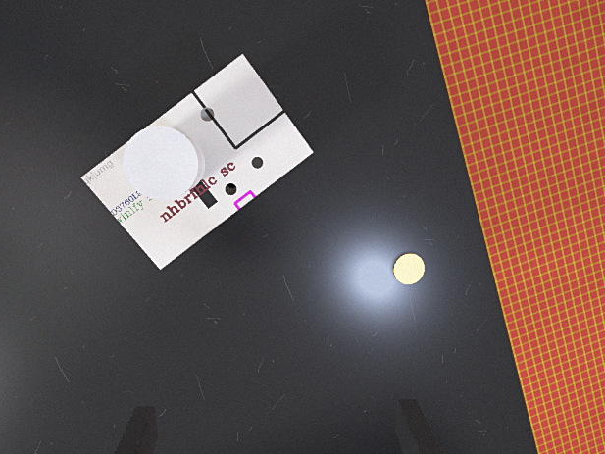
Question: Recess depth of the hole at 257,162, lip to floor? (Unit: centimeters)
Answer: 1.1 cm

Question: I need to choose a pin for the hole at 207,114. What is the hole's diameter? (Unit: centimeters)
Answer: 0.7 cm

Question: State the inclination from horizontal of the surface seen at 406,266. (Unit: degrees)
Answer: 0°

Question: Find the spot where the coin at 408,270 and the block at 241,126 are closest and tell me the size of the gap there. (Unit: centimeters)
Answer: 10.4 cm

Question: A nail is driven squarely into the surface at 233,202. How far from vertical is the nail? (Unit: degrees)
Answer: 0°

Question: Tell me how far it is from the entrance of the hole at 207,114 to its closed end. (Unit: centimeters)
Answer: 0.6 cm

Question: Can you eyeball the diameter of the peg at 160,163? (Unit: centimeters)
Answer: 3.0 cm

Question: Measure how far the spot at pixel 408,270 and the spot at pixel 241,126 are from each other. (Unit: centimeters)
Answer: 16.5 cm

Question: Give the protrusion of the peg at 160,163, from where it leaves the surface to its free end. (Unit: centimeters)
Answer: 4.3 cm

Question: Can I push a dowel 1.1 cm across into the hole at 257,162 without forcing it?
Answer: no

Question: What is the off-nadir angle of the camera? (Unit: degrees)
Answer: 12°

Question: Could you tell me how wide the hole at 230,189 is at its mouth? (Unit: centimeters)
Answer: 0.6 cm

